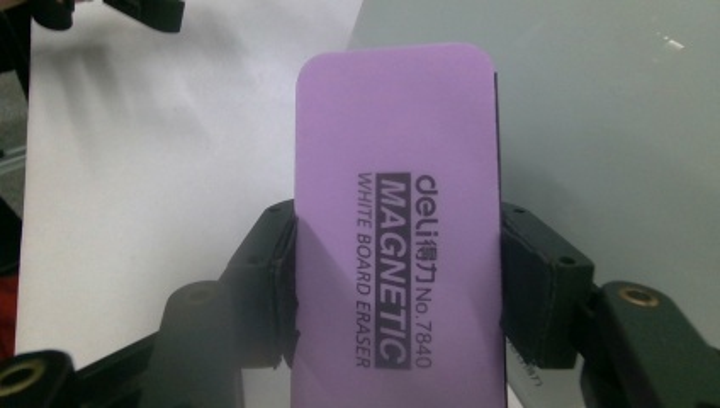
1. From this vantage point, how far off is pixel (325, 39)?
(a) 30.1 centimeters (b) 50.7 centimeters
(a) 30.1 centimeters
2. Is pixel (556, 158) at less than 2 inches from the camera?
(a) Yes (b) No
(b) No
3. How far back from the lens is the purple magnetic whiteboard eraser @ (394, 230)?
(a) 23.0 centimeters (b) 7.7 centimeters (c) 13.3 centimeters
(b) 7.7 centimeters
